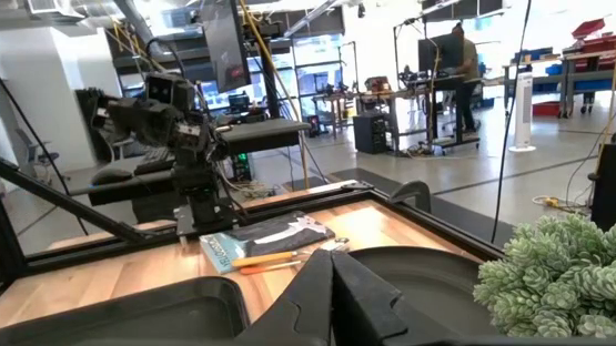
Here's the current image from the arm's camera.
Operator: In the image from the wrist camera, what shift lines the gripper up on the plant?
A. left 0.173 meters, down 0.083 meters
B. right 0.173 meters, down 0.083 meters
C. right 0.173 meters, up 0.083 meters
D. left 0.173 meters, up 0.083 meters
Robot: B
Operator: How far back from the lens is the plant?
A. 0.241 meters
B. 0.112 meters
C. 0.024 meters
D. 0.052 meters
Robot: A
